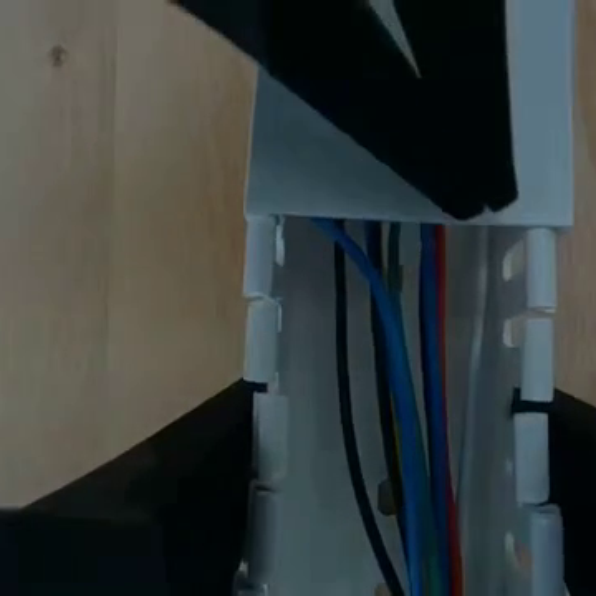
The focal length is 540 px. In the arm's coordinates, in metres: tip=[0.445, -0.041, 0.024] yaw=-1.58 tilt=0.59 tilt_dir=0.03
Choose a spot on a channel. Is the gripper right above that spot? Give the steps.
Channel: pixel (262, 331)
Spot straight below the gripper: (390, 396)
Error right in the image ≈ -0.023 m
Error up in the image ≈ 0.010 m
Image right, in the arm's axes = (cos(yaw), sin(yaw)) = (cos(-1.58), sin(-1.58)) = (-0.009, -1.000)
Image up, in the arm's axes = (-sin(yaw), cos(yaw)) = (1.000, -0.009)
Move = error right × image right + error up × image up = -0.023 × (-0.009, -1.000) + 0.010 × (1.000, -0.009) = (0.010, 0.023) m
New position = tip + move = (0.445, -0.041) + (0.010, 0.023) = (0.455, -0.018) m
Length of the move = √(0.010² + 0.023²) = 0.025 m
Lined up (within 0.02 m)? 0.025 ≥ 0.02, so no
